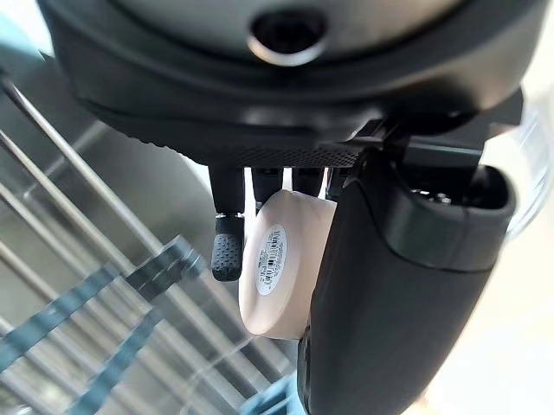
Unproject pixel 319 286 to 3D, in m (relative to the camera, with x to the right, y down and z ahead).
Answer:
(0.009, 0.019, 0.076)

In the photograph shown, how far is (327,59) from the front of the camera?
0.044 metres

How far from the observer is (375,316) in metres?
0.062

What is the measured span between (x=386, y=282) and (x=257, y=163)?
5.4cm

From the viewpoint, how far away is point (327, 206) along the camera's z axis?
11.1cm

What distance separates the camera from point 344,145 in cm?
7.4

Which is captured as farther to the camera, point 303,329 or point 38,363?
point 38,363

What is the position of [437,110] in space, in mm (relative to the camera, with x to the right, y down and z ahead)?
(28, -21, 50)

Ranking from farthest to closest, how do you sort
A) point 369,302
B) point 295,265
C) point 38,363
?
point 38,363
point 295,265
point 369,302

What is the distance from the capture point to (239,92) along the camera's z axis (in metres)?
0.047

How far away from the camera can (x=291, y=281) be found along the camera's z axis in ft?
0.324

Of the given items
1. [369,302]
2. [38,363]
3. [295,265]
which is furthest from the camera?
[38,363]

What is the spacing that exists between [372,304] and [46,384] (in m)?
0.189

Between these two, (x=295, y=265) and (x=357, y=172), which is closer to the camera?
(x=357, y=172)

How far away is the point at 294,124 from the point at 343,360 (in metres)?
0.062

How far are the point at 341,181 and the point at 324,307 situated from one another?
8.1 centimetres

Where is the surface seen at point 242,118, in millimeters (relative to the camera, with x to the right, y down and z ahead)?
(-9, -20, 52)

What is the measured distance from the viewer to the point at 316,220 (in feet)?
0.343

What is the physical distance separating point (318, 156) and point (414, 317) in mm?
51

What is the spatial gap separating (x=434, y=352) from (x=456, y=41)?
6.6cm

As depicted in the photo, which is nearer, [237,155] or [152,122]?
[152,122]

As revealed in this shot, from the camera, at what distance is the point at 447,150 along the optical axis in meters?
0.052

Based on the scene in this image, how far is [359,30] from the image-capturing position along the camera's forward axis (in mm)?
40
